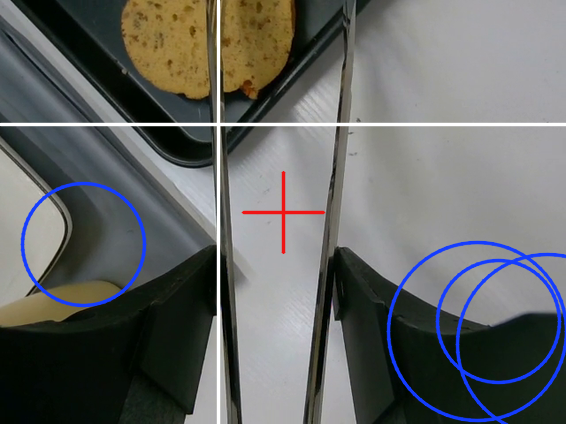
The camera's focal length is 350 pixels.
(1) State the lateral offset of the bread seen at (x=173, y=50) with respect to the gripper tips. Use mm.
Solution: 68 mm to the left
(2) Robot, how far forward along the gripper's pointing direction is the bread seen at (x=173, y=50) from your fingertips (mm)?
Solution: 132 mm
